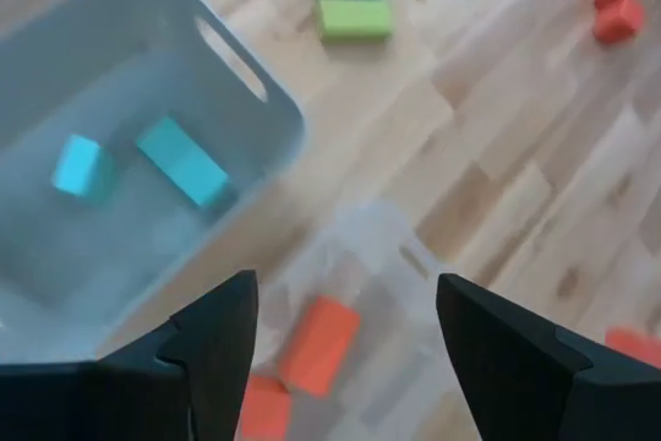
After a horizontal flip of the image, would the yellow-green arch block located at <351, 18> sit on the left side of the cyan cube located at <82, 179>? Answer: yes
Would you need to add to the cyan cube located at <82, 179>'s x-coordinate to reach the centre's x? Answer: yes
